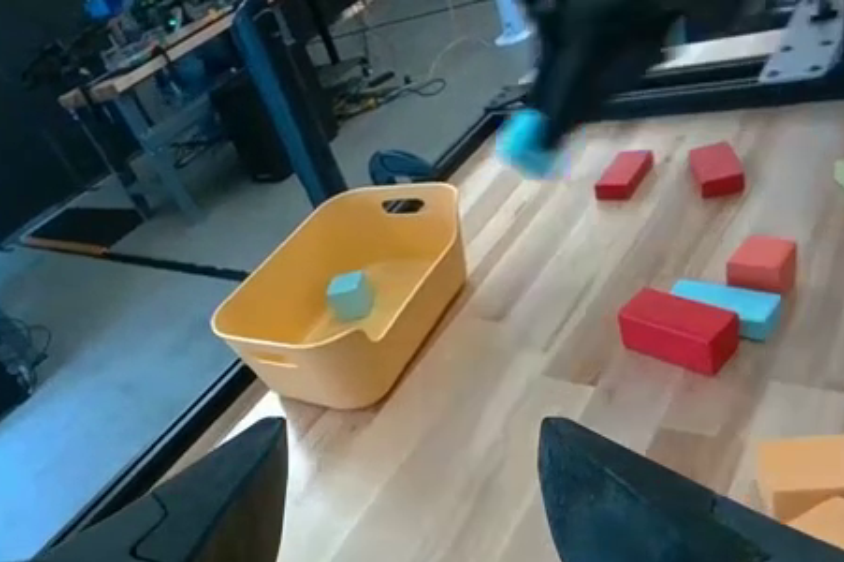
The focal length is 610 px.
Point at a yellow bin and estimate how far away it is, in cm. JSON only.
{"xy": [330, 362], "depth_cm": 41.0}
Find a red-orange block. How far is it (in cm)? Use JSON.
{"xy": [762, 265], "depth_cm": 36.6}
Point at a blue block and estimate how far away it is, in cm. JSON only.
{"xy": [758, 306], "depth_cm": 35.8}
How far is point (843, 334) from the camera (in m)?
0.342
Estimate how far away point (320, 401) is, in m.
0.458
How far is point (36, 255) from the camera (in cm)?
406.3
